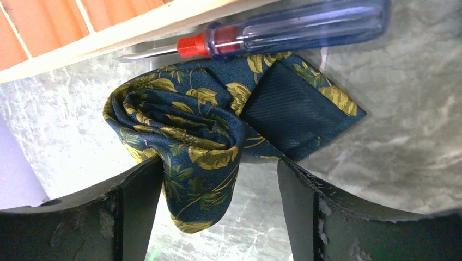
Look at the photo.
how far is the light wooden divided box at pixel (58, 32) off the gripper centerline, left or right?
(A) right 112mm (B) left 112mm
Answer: (B)
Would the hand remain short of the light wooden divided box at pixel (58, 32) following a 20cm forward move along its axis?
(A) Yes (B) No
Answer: (B)
